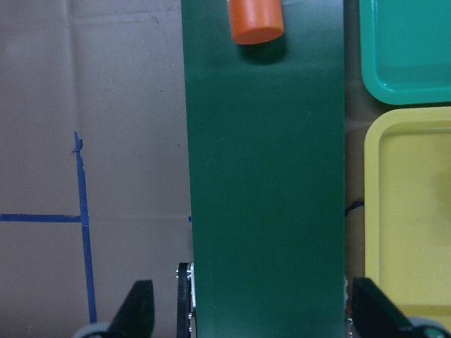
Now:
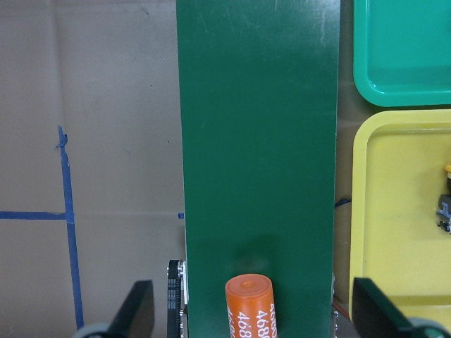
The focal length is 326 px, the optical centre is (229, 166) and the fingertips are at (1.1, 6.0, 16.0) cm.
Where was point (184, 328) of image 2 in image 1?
[193, 331]
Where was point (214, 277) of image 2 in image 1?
[221, 281]
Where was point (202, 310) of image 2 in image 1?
[210, 314]
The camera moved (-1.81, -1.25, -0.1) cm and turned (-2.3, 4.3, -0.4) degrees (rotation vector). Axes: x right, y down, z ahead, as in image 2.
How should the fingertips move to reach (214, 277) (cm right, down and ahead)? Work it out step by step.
Same point in image 1: (221, 281)
Lens distortion: small
Without the rotation = (221, 281) rotated by (2.3, -4.3, 0.4) degrees = (196, 267)
Shift in x = 196 - 214 = -18 px
Pixels from centre = 196 - 229 = -33 px
Depth = (focal length · move right - pixels from centre · move ahead) / shift = (326 · (-1.81) - (-33) · (-0.1)) / (-18) = (-590.06 - 3.3) / (-18) = -593.36 / (-18) = 33.0 cm
Right of the camera = (x - centre x) · depth / focal length = (214 - 229) · 33.0 / 326 = -1.5 cm
Down from the camera = (y - centre y) · depth / focal length = (277 - 166) · 33.0 / 326 = 11.2 cm
From the fingertips = (right, down, depth) - fingertips = (-1.5, 11.2, 33.0) - (1.1, 6.0, 16.0) = (-2.6, 5.2, 17.0) cm
Between the fingers? no
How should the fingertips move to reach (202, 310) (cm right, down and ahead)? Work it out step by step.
Same point in image 1: (210, 314)
Lens distortion: small
Without the rotation = (210, 314) rotated by (2.3, -4.3, 0.4) degrees = (185, 299)
Shift in x = 185 - 202 = -17 px
Pixels from centre = 185 - 229 = -44 px
Depth = (focal length · move right - pixels from centre · move ahead) / shift = (326 · (-1.81) - (-44) · (-0.1)) / (-17) = (-590.06 - 4.4) / (-17) = -594.46 / (-17) = 35.0 cm
Right of the camera = (x - centre x) · depth / focal length = (202 - 229) · 35.0 / 326 = -2.9 cm
Down from the camera = (y - centre y) · depth / focal length = (310 - 166) · 35.0 / 326 = 15.5 cm
From the fingertips = (right, down, depth) - fingertips = (-2.9, 15.5, 35.0) - (1.1, 6.0, 16.0) = (-4.0, 9.5, 19.0) cm
Between the fingers? no
